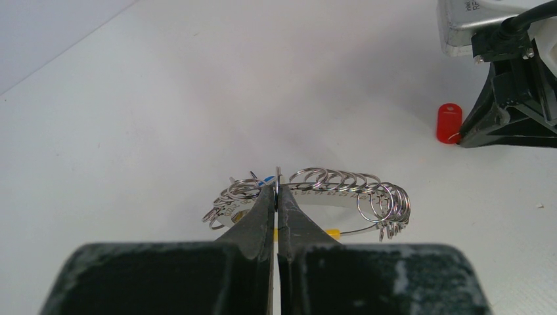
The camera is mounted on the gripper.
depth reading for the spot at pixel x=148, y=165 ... 14.4 inches
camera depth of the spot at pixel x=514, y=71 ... 6.5 inches
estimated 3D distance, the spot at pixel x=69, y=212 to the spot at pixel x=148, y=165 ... 4.8 inches
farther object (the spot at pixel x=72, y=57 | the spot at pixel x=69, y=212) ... the spot at pixel x=72, y=57
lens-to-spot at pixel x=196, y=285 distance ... 1.2 inches
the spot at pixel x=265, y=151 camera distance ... 13.0 inches
